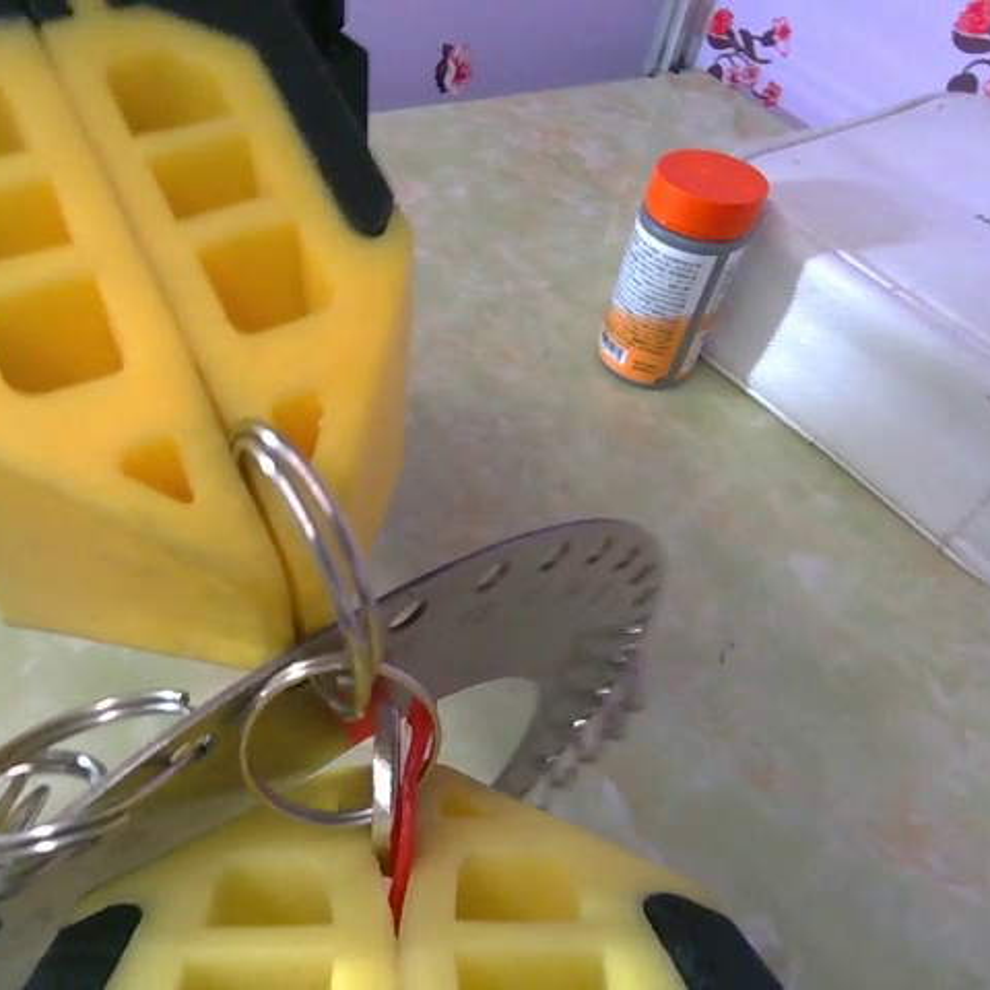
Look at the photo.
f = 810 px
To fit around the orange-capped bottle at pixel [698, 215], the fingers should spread 5.0cm.
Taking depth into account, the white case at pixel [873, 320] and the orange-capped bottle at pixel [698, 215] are 9.0cm apart.
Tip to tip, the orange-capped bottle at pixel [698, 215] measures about 11.6cm.
